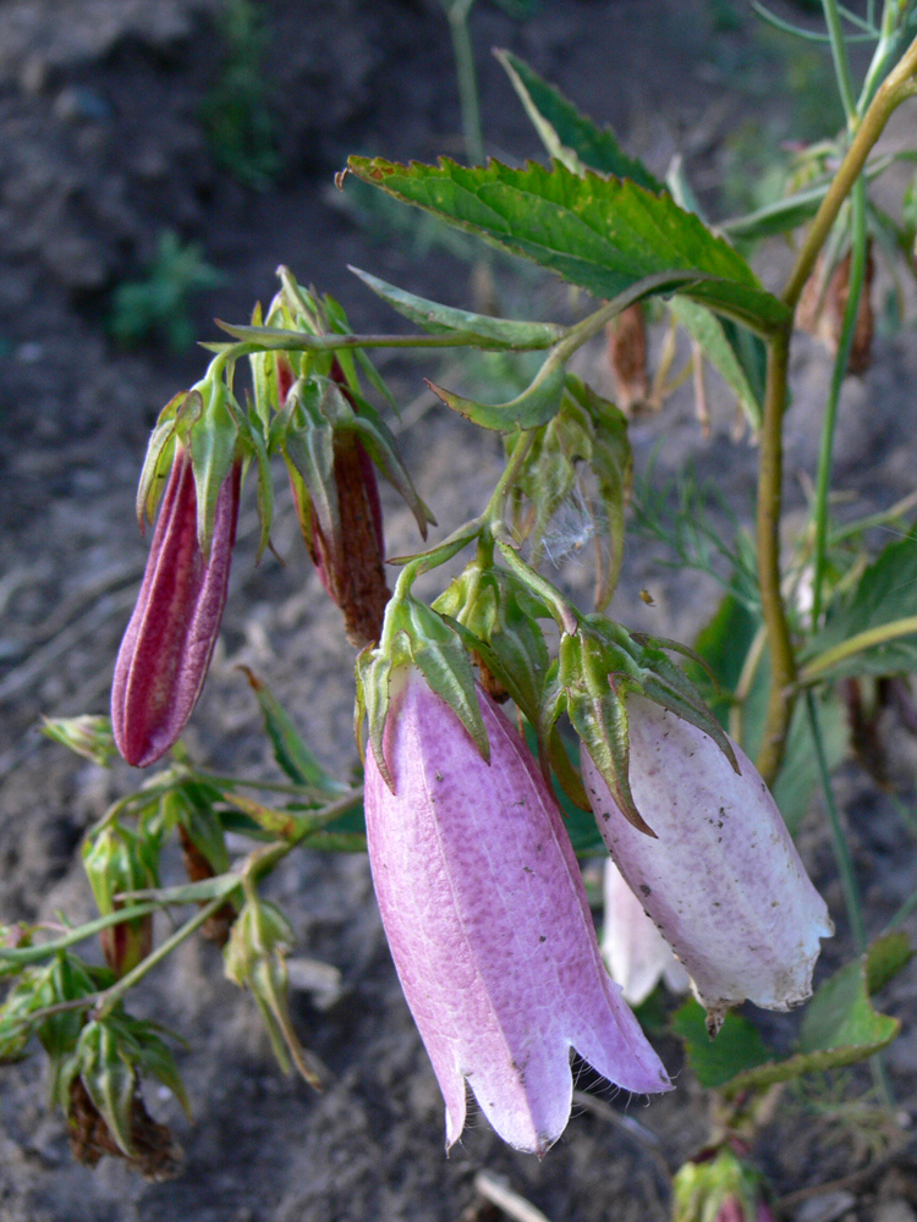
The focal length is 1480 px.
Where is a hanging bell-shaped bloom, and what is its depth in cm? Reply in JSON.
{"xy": [490, 923], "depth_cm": 14.5}
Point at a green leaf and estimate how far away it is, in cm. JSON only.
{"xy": [583, 230], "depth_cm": 17.1}
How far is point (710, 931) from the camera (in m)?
0.15
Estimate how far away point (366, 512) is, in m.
0.17
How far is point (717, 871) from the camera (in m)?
0.15
